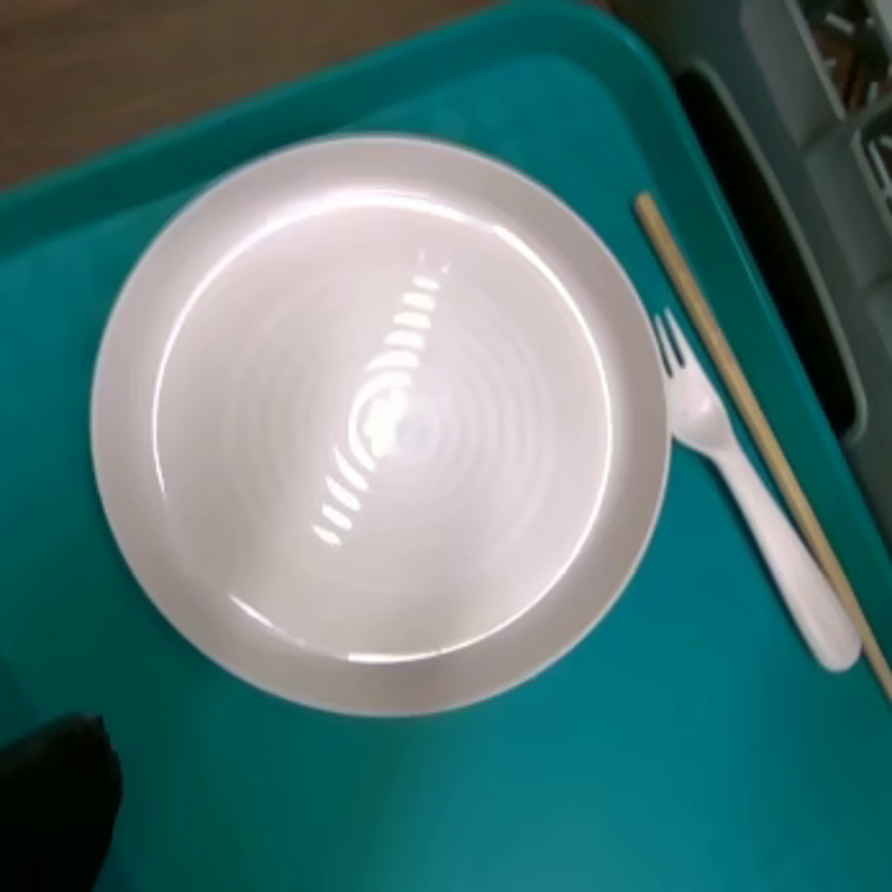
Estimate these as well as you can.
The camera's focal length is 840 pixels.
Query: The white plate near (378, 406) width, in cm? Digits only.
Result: 18.4
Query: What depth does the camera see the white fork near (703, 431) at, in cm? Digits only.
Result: 31.3
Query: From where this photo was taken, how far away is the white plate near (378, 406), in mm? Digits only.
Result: 282
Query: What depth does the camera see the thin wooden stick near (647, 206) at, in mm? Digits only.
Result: 311
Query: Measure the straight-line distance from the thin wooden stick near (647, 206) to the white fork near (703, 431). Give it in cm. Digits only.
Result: 8.7
